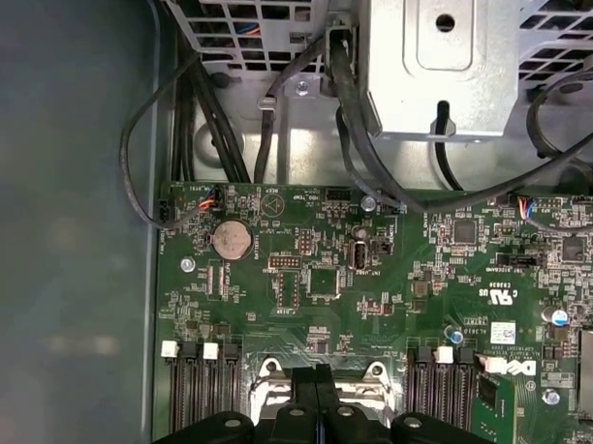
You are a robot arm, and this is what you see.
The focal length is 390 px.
(1) whether the green circuit board at <390, 270> is farther from the viewer than the grey metal drive cage at <438, 57>
True or false?
Solution: true
(2) Depth reading at the point at <39, 303>?
Solution: 113 millimeters
(3) what is distance of the point at <521, 114> to the camera
Solution: 220 millimeters
(4) What's the distance from my viewpoint to the point at <460, 25>?
Solution: 123 millimeters
(5) Depth estimate for the point at <239, 164>, please.
Solution: 215 millimeters
(6) distance from camera to the point at <73, 133>?
Solution: 128 millimeters
(7) farther from camera: the point at <199, 15> or the point at <585, 76>?
Solution: the point at <585, 76>
(8) Straight-line distance, the grey metal drive cage at <438, 57> to the green circuit board at <390, 270>?
Solution: 112 millimeters
